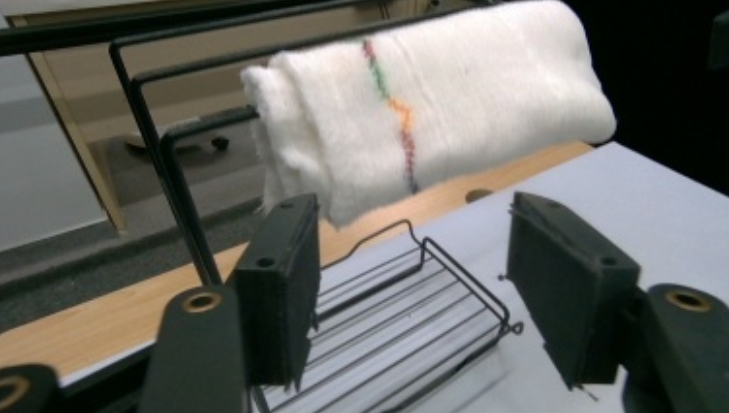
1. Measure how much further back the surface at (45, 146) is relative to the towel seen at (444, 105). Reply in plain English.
The range offset of the surface at (45, 146) beyond the towel seen at (444, 105) is 988 mm.
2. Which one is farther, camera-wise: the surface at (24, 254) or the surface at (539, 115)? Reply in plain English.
As for the surface at (24, 254) and the surface at (539, 115), the farther away is the surface at (24, 254).
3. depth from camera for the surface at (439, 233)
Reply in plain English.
The scene depth at the surface at (439, 233) is 480 mm.
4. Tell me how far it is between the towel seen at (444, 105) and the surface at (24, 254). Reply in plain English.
The actual distance between the towel seen at (444, 105) and the surface at (24, 254) is close to 1586 mm.
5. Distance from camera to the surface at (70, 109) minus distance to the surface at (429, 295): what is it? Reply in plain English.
The additional distance from the camera to the surface at (70, 109), beyond the surface at (429, 295), is 741 mm.
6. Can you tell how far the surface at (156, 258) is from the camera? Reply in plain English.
The camera sees the surface at (156, 258) at a depth of 1302 mm.
